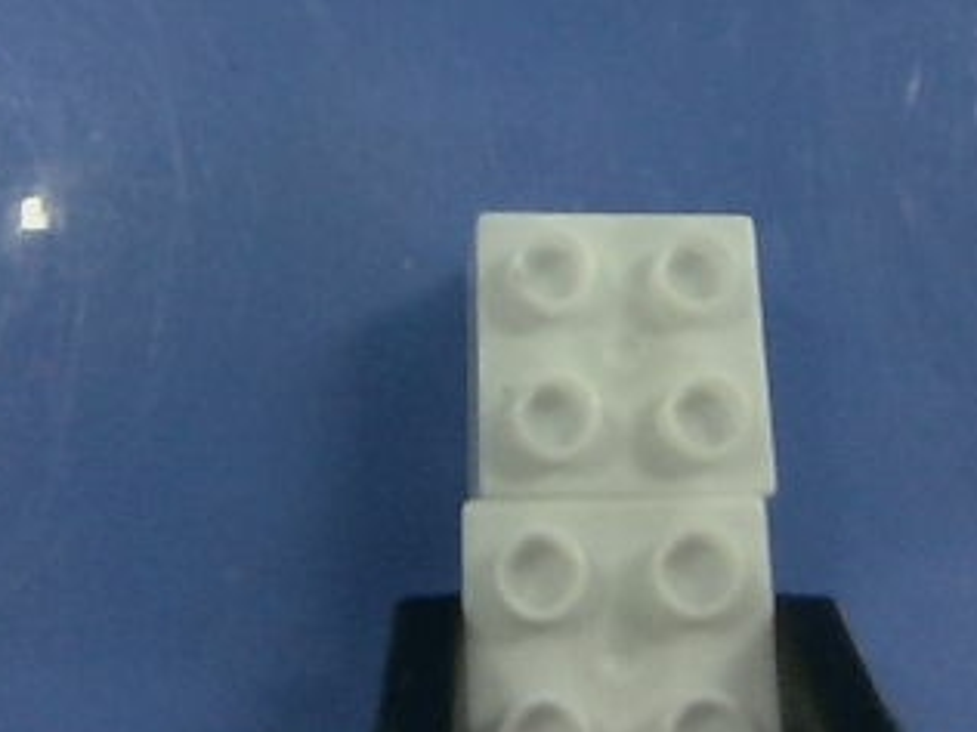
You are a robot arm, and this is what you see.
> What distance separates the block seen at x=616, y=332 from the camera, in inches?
About 6.1 inches from the camera.
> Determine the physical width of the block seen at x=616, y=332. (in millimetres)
31 millimetres wide.
